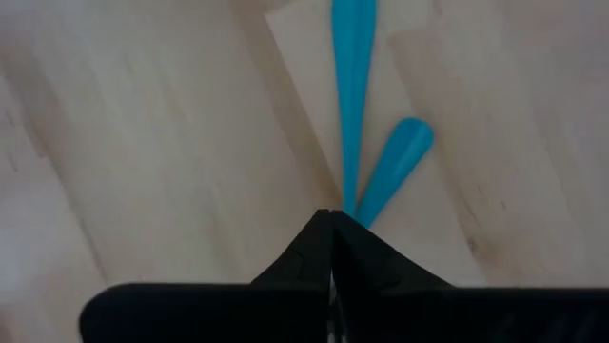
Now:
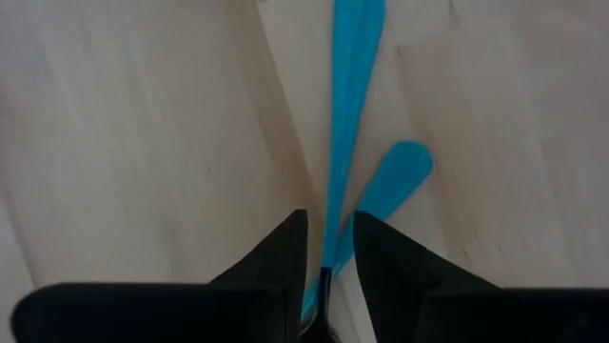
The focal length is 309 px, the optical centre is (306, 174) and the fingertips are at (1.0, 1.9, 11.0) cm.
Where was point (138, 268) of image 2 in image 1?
[186, 254]
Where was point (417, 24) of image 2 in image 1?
[405, 16]
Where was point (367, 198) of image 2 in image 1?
[378, 172]
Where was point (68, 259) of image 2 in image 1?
[126, 249]
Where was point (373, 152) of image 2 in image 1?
[380, 132]
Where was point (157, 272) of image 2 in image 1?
[203, 258]
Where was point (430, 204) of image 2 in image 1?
[435, 171]
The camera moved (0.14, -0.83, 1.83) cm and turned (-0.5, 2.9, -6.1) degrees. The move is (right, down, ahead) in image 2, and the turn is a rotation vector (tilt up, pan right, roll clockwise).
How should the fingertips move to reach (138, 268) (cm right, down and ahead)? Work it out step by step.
Same point in image 1: (186, 254)
Lens distortion: small
Without the rotation = (186, 254) rotated by (0.5, -2.9, 6.1) degrees = (160, 239)
Disparity in y = 239 - 268 = -29 px
Pixels from centre = 239 - 174 = 65 px
Depth = (focal length * move down - pixels from centre * move ahead) / disparity = (309 * (-0.83) - 65 * 1.83) / (-29) = (-256.47 - 118.95) / (-29) = -375.42 / (-29) = 12.9 cm
Right of the camera = (x - centre x) * depth / focal length = (138 - 306) * 12.9 / 309 = -7.0 cm
Down from the camera = (y - centre y) * depth / focal length = (268 - 174) * 12.9 / 309 = 3.9 cm
Offset = (right, down, depth) - fingertips = (-7.0, 3.9, 12.9) - (1.0, 1.9, 11.0) = (-8.0, 2.0, 1.9) cm
Between the fingers? no
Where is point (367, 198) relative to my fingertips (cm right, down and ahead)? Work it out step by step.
Same point in image 1: (378, 172)
Lens distortion: small
Without the rotation = (378, 172) rotated by (0.5, -2.9, 6.1) degrees = (362, 176)
Disparity in y = 176 - 198 = -22 px
Pixels from centre = 176 - 174 = 2 px
Depth = (focal length * move down - pixels from centre * move ahead) / disparity = (309 * (-0.83) - 2 * 1.83) / (-22) = (-256.47 - 3.66) / (-22) = -260.13 / (-22) = 11.8 cm
Right of the camera = (x - centre x) * depth / focal length = (367 - 306) * 11.8 / 309 = 2.3 cm
Down from the camera = (y - centre y) * depth / focal length = (198 - 174) * 11.8 / 309 = 0.9 cm
Offset = (right, down, depth) - fingertips = (2.3, 0.9, 11.8) - (1.0, 1.9, 11.0) = (1.3, -1.0, 0.8) cm
Between the fingers? maybe
